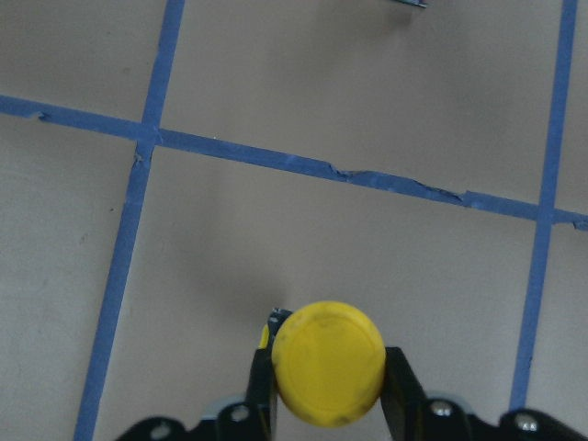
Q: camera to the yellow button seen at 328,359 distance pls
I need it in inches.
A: about 5.6 in
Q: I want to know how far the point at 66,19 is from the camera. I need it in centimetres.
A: about 23.7 cm
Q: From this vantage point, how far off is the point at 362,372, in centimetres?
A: about 14.1 cm
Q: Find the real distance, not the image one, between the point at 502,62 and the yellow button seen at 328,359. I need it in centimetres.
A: about 21.5 cm
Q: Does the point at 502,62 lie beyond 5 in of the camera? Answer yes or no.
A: yes
